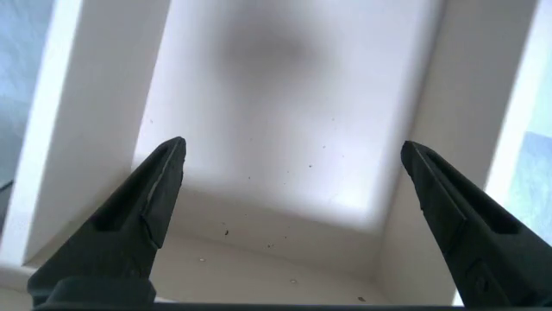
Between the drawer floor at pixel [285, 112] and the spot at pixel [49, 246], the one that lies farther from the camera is the drawer floor at pixel [285, 112].
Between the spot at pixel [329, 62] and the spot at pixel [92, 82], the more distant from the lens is the spot at pixel [329, 62].
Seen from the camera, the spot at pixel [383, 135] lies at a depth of 14.5 inches.
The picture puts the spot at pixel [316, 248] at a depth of 14.1 inches.
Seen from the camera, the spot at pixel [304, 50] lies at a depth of 13.9 inches.
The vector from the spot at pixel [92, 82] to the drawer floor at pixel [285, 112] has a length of 8.2 inches.
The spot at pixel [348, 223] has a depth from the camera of 14.1 inches.
